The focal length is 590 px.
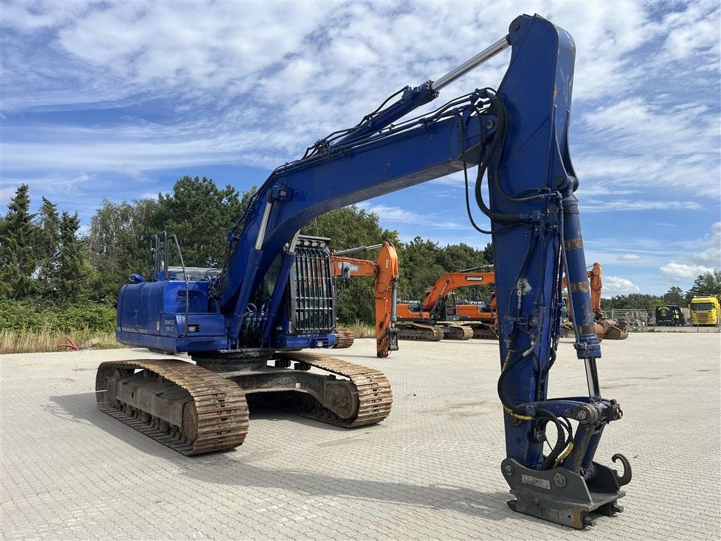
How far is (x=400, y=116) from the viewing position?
643 cm

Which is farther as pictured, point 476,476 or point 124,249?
point 124,249

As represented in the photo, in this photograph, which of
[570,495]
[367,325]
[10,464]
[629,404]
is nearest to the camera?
[570,495]

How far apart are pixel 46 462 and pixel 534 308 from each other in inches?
218

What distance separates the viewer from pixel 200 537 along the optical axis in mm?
4309

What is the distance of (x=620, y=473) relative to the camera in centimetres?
598

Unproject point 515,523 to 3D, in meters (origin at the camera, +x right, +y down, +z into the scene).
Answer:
(1.19, 1.96, 4.53)

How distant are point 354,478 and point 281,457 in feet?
3.91

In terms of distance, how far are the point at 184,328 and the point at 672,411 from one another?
24.9ft

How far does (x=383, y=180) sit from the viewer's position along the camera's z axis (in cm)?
619

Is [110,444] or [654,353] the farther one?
[654,353]

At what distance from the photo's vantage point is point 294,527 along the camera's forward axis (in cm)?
448

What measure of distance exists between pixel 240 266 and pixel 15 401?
5566 millimetres

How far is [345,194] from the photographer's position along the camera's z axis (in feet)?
21.8

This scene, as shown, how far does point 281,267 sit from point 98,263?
142ft

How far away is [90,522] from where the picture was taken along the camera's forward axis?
4691 mm

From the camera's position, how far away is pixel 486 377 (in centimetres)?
1342

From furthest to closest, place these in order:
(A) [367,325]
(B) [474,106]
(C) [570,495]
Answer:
1. (A) [367,325]
2. (B) [474,106]
3. (C) [570,495]

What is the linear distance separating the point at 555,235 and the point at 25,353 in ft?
67.4

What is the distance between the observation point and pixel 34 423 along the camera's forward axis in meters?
8.67

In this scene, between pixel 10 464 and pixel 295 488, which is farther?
pixel 10 464

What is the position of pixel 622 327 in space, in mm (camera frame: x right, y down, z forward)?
(12531, 2715, 28062)

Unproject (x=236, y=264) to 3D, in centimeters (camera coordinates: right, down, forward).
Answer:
(-177, -9, 838)
